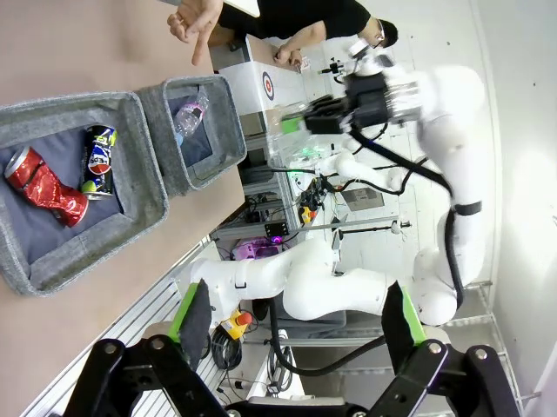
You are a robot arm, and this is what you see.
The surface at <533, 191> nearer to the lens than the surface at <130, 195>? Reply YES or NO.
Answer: NO
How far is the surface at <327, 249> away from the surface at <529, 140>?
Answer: 2.8 m
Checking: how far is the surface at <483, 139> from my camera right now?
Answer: 3.1 m
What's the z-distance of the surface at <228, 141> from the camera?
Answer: 0.8 m
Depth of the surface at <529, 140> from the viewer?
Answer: 2.3 m
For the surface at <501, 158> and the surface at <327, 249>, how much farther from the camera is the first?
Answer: 2.2 m
